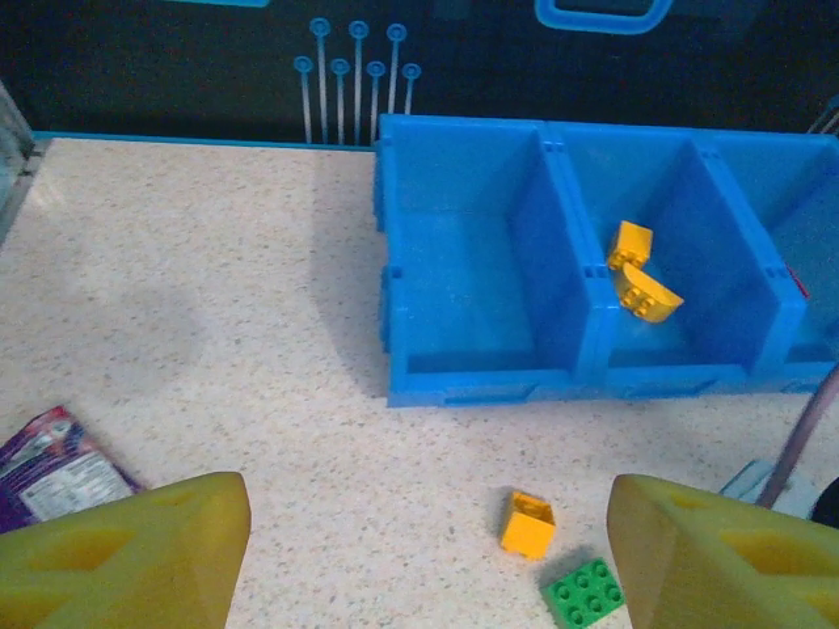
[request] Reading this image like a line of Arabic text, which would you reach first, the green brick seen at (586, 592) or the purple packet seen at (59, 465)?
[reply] The green brick.
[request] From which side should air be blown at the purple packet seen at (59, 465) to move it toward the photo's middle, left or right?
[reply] Left.
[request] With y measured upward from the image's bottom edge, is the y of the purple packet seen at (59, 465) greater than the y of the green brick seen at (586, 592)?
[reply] Yes.
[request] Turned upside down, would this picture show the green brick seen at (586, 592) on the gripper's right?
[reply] No.
